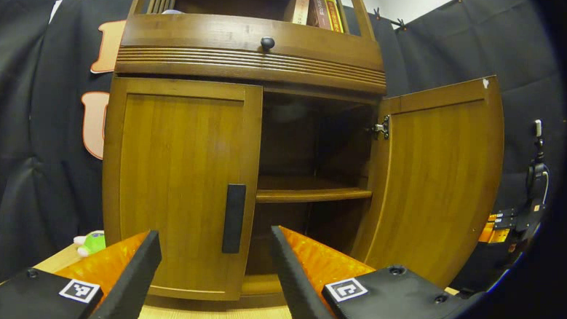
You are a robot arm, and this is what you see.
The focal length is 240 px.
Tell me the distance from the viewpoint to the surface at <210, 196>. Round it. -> 15in.
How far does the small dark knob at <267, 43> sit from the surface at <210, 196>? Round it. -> 13in.
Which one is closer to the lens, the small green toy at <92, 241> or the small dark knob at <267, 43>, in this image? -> The small dark knob.
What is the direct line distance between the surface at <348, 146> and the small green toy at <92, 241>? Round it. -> 32in.
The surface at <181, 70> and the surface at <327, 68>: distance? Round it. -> 11in.
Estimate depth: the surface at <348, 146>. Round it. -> 24in.
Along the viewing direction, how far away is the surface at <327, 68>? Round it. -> 17in.
